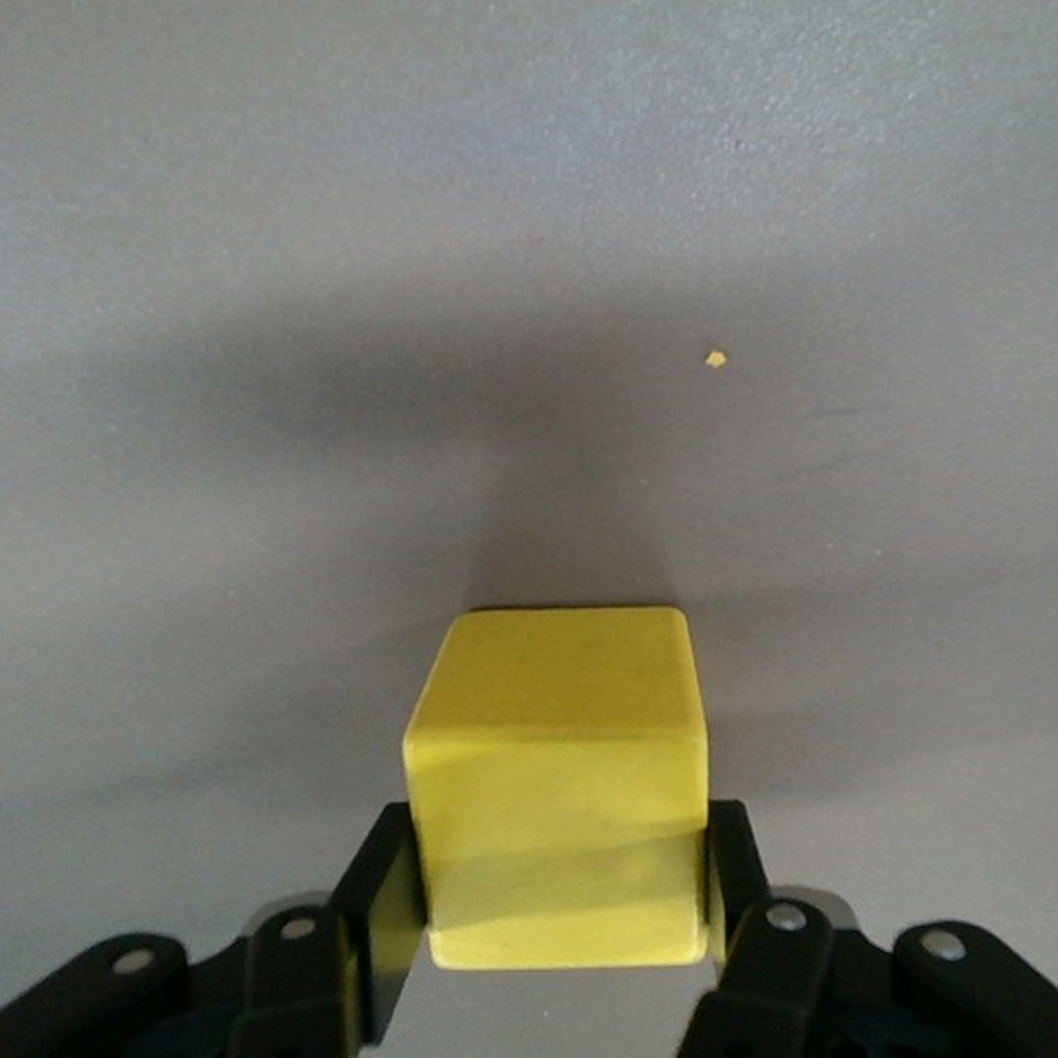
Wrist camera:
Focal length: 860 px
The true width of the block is 49 millimetres.
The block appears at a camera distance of 138 millimetres.
